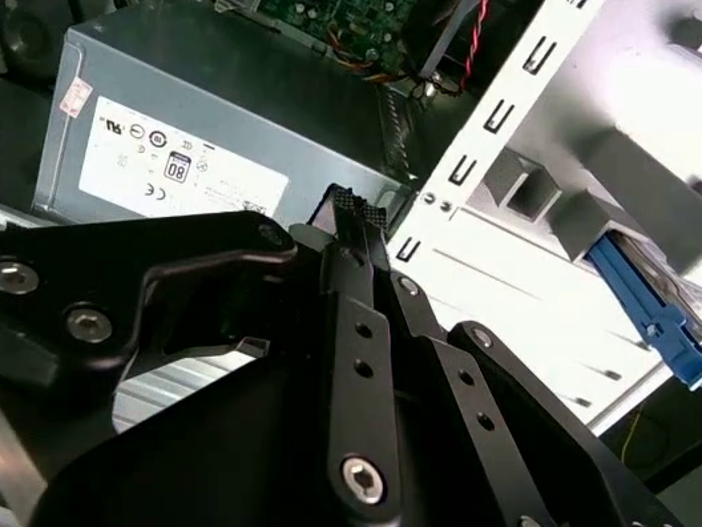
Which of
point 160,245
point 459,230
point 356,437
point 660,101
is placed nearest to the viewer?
point 356,437

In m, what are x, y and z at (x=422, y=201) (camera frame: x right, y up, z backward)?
(0.026, 0.023, -0.197)

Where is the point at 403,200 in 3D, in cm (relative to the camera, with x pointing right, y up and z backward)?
(2.1, 2.5, -21.3)

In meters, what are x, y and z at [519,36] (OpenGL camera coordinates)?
(0.053, 0.072, -0.169)

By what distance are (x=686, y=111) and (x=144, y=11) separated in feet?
1.086

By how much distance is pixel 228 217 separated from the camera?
0.108 meters

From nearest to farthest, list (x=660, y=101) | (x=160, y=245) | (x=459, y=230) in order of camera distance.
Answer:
(x=160, y=245), (x=660, y=101), (x=459, y=230)

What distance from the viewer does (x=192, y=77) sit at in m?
0.194

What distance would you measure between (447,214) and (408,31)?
10.2 cm

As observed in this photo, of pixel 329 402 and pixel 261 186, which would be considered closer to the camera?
pixel 329 402

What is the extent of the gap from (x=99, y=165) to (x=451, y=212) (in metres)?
0.140

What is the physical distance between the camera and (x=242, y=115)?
19.5cm

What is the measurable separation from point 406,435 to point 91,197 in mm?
181

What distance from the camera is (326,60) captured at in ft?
1.028

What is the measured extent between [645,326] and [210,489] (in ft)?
0.962

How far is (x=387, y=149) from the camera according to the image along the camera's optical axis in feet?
0.769

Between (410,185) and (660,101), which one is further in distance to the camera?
(660,101)

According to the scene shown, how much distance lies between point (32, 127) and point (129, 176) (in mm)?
136

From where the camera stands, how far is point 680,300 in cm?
29.7

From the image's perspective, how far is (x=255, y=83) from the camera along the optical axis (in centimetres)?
22.2

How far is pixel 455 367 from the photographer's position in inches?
3.79

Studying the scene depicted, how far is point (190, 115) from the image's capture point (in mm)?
194

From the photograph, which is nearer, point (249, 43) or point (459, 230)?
point (249, 43)
